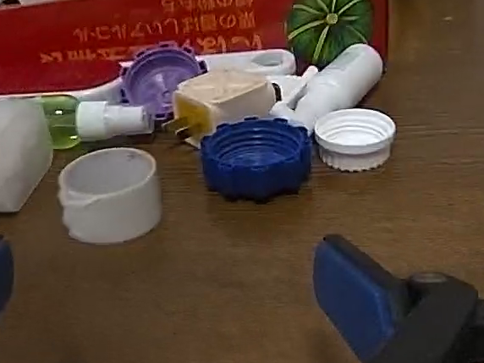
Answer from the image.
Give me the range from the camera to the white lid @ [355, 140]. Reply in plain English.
About 30.9cm from the camera.
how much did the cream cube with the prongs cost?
Can't tell from the photo.
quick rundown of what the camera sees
A brown wooden table with a cluster of small items, including plastic lids, a white ring-shaped piece, a small bottle with green contents and a cream cube with metal prongs. A red box with upside-down Japanese text sits behind them. Parts of the gripper with blue pads show at the edges.
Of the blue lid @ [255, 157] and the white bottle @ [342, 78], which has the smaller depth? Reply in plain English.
Looks like the blue lid.
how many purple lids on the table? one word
One
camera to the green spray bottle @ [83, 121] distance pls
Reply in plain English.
36.2cm, roughly.
